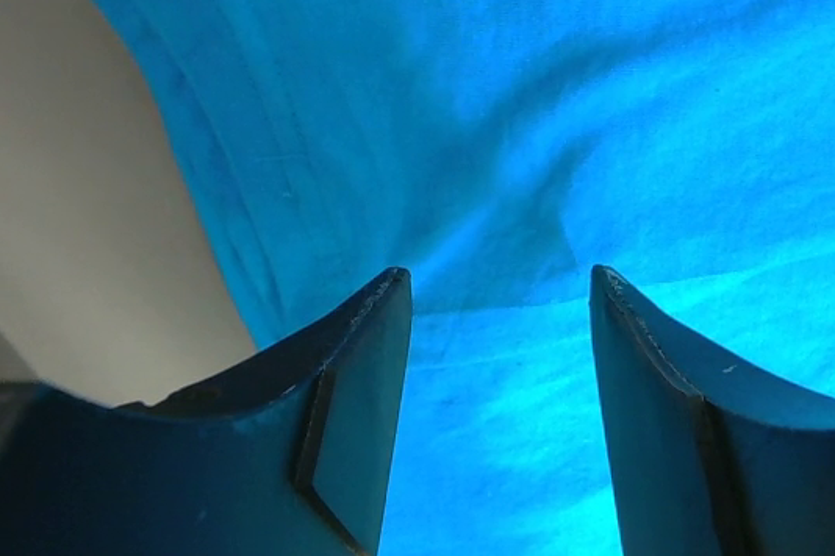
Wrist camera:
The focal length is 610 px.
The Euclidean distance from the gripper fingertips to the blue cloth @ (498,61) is 0.053 m.
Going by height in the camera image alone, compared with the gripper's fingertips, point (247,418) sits lower.
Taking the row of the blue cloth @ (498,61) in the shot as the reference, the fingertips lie below it.
